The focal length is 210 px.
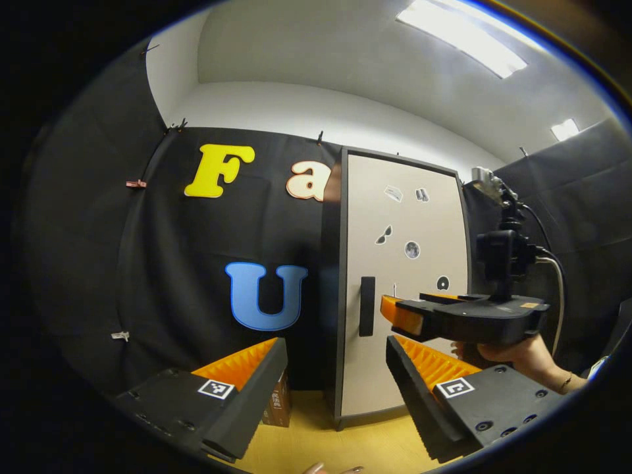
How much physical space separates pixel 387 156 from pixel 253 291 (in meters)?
0.72

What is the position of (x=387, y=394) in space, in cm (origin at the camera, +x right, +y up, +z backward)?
(17.4, -47.1, -38.1)

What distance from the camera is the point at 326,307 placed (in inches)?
22.71

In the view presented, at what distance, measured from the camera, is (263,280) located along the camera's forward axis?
2.652ft

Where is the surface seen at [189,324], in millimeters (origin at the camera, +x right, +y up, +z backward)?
(-513, -388, -658)

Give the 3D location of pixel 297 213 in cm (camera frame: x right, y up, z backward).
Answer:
(-8.1, 11.8, -92.7)

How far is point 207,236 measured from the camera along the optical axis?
771 mm

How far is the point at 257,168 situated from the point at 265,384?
970mm

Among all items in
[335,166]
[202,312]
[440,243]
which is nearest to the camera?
[440,243]

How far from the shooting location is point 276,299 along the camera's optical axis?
0.81 metres

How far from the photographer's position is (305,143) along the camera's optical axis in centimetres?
104.2

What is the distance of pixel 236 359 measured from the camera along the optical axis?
10.4 cm

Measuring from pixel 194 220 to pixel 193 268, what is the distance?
0.22 metres

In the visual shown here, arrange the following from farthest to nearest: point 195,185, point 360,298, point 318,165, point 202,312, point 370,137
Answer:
1. point 370,137
2. point 318,165
3. point 195,185
4. point 202,312
5. point 360,298

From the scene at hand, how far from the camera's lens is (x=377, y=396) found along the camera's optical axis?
377 millimetres

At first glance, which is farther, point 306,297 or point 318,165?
point 318,165

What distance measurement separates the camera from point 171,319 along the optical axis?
635 mm

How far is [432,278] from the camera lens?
46.7cm

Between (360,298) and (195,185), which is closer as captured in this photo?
(360,298)

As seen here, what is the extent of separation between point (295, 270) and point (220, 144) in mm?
780

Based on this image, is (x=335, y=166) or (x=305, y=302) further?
(x=305, y=302)

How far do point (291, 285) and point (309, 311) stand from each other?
0.15 m

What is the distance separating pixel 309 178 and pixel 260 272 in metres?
0.55
